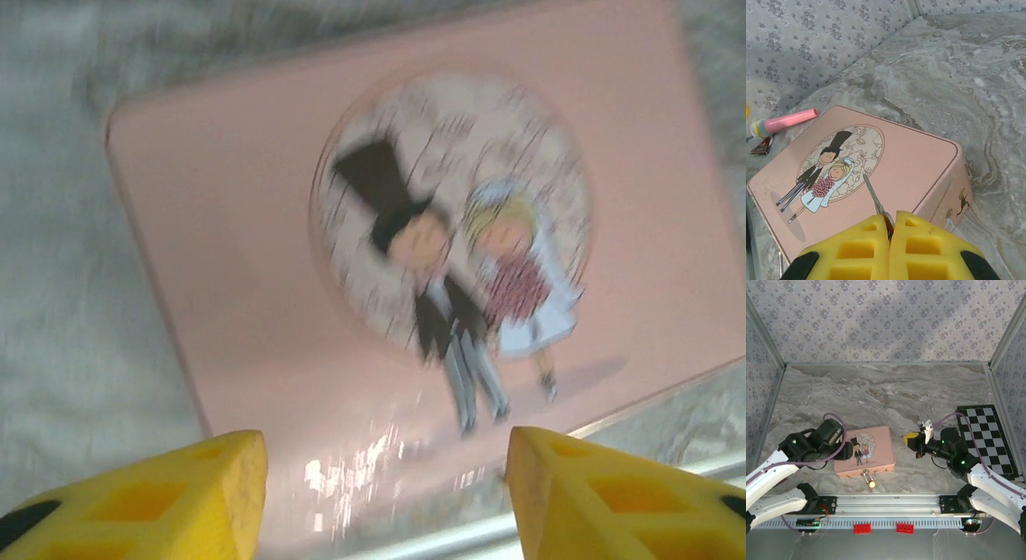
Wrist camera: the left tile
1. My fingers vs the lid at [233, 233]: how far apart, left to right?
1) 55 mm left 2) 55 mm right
1)
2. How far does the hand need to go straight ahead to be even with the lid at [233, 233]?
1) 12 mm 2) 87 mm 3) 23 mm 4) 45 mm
2)
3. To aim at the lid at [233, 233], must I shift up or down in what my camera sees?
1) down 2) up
2)
